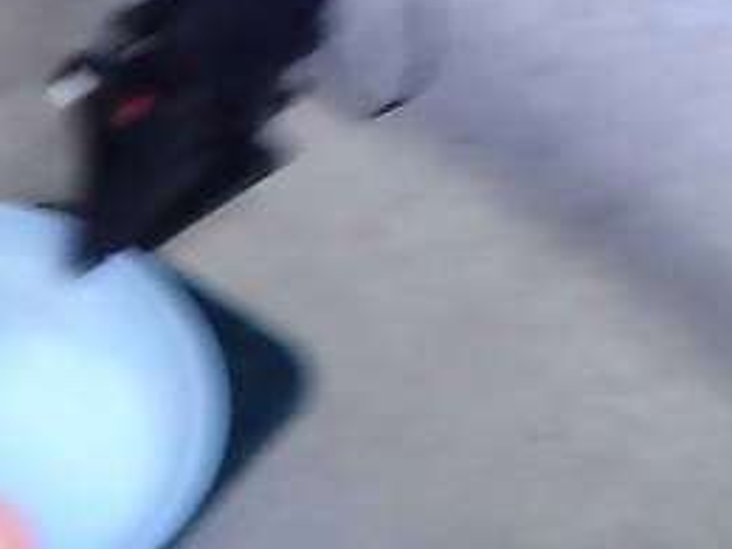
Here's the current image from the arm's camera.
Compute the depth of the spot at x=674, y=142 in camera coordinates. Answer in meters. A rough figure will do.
0.72 meters
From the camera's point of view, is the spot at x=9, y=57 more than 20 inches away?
yes
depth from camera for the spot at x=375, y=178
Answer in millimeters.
661 millimeters
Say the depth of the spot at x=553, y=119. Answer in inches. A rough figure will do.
28 inches
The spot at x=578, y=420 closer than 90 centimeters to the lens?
yes
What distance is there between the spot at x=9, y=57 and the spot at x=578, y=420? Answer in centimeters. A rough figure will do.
35 centimeters
